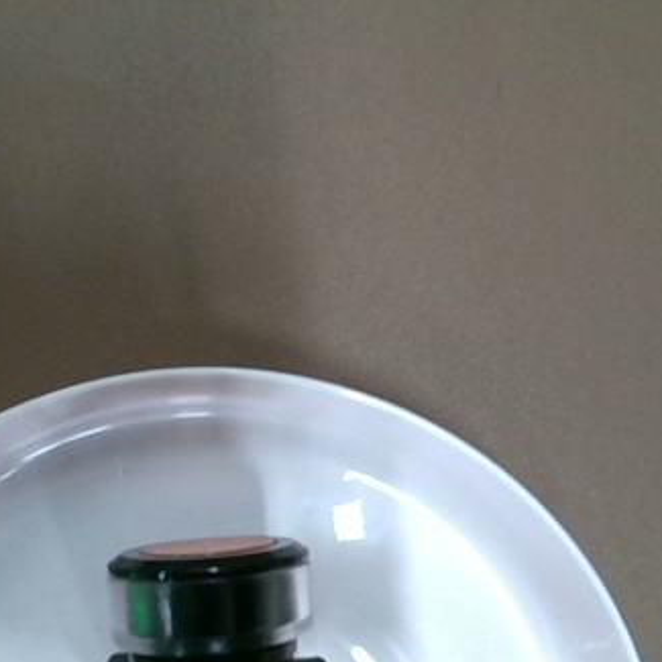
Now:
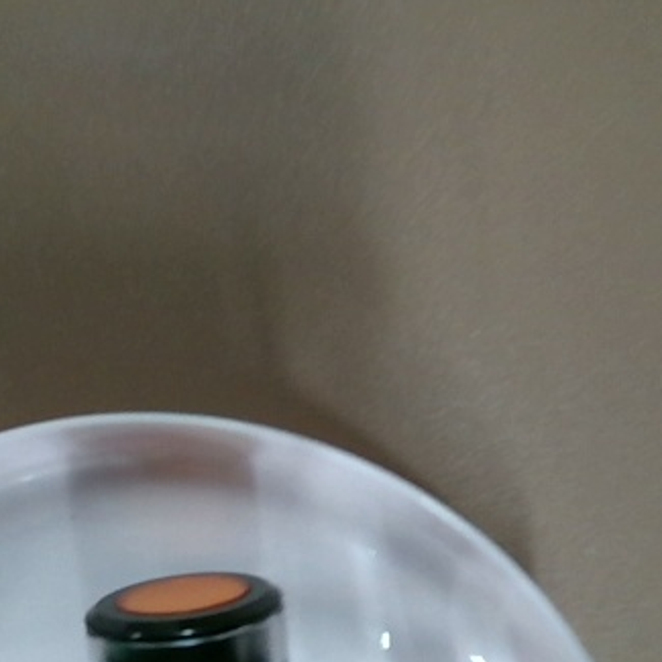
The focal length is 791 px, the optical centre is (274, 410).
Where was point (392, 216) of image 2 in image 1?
[407, 188]
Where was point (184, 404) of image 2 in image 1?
[220, 363]
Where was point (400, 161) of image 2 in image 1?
[413, 138]
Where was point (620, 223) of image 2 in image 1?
[609, 192]
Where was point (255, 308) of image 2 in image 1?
[284, 273]
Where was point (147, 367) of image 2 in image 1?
[186, 330]
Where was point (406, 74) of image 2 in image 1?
[417, 58]
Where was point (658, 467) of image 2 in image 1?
[648, 412]
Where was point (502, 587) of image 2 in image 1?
[519, 519]
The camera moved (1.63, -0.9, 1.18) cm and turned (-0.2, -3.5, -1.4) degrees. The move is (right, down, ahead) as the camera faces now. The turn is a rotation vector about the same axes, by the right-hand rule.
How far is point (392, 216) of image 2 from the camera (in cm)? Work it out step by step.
In image 1: (407, 188)
Lens distortion: small
Without the rotation = (407, 188) rotated by (0.2, 3.5, 1.4) degrees = (463, 186)
Disparity in x = 463 - 392 = 71 px
Pixels from centre = 463 - 274 = 189 px
Depth = (focal length * move right - pixels from centre * move ahead) / disparity = (791 * 1.63 - 189 * 1.18) / 71 = (1289.33 - 223.02) / 71 = 1066.31 / 71 = 15.0 cm
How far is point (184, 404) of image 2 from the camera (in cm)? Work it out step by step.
In image 1: (220, 363)
Lens distortion: small
Without the rotation = (220, 363) rotated by (0.2, 3.5, 1.4) degrees = (270, 360)
Disparity in x = 270 - 184 = 86 px
Pixels from centre = 270 - 274 = -4 px
Depth = (focal length * move right - pixels from centre * move ahead) / disparity = (791 * 1.63 - (-4) * 1.18) / 86 = (1289.33 - (-4.72)) / 86 = 1294.05 / 86 = 15.0 cm
